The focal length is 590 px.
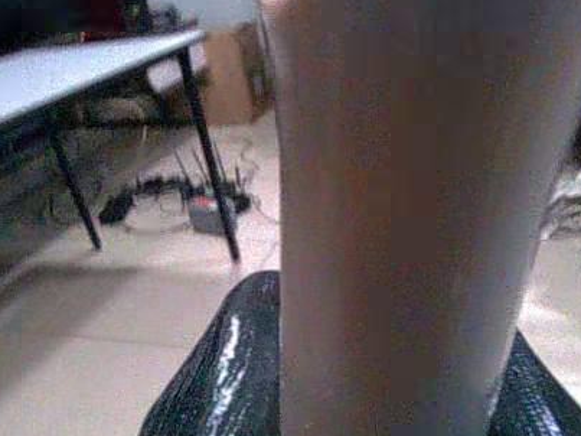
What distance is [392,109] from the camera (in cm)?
4.9

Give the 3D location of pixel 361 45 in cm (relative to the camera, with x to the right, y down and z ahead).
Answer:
(0.6, -1.4, 4.7)

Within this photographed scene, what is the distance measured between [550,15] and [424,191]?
0.02m

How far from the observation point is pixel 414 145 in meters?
0.05

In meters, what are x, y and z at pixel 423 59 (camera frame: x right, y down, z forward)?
(0.010, -0.012, 0.046)

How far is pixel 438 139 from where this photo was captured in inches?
1.94

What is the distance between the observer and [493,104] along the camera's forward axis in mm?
48

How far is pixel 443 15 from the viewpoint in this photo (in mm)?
45

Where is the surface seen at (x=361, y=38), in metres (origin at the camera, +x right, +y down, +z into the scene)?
(0.006, -0.014, 0.047)

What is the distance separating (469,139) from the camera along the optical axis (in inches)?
1.93

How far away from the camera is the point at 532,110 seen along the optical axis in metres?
0.05

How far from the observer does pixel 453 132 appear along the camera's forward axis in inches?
1.92

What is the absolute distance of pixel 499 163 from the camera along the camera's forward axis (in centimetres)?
5.1
